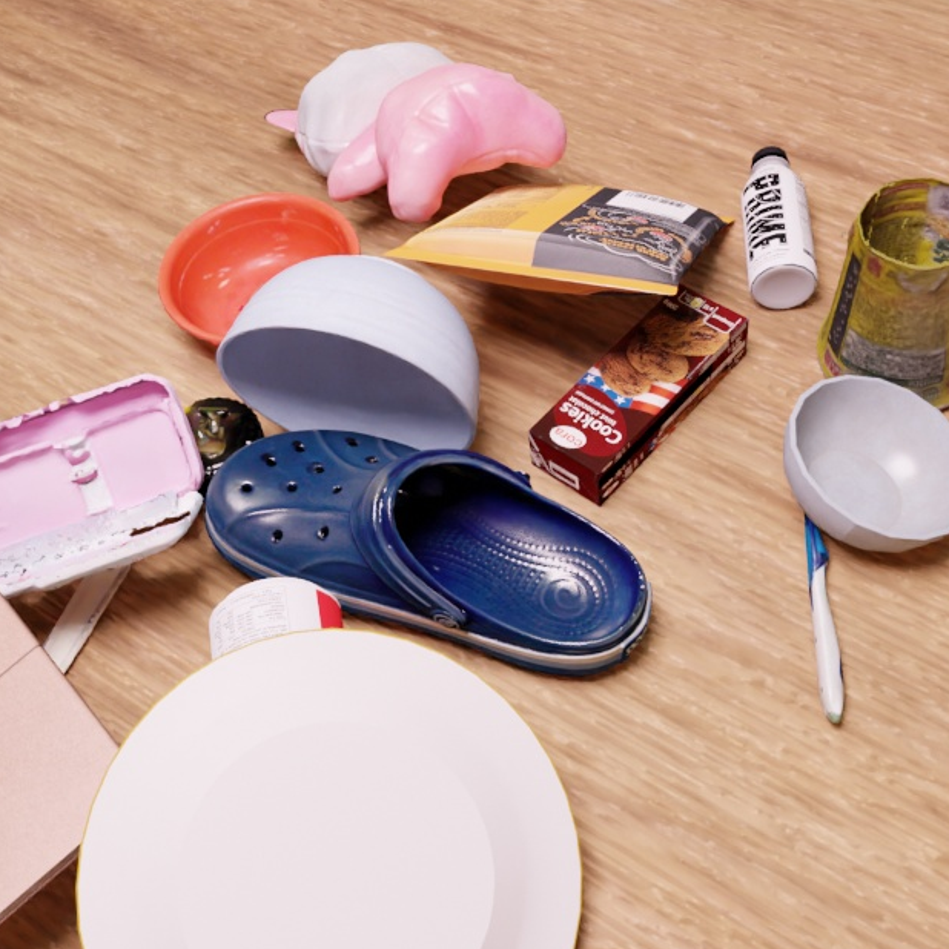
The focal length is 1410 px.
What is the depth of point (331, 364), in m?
0.749
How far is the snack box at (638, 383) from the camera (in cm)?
82.4
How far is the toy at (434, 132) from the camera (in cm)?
92.0
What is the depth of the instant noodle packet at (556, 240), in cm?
84.1
